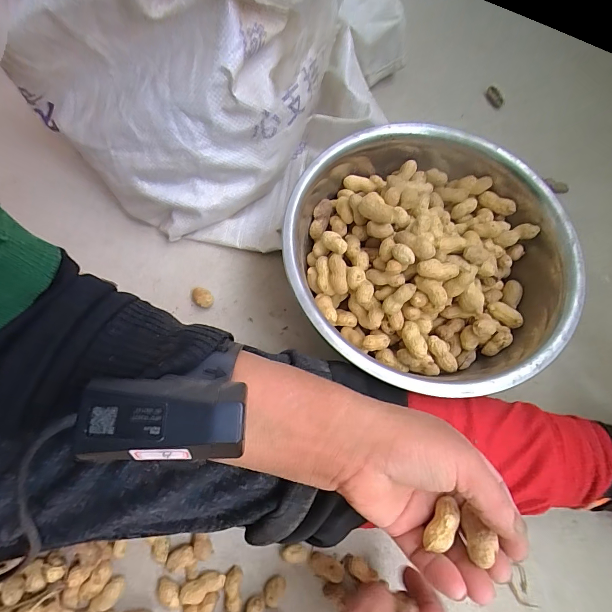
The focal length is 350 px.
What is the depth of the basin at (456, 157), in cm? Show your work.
Endpoints: (283, 260), (584, 260)
Real size ≈ 30.2 cm
Size in the image = 584 − 283 = 301 px
Depth = focal length × real size ÷ size in the image = 350 × 30.2 ÷ 301 = 35.1 cm
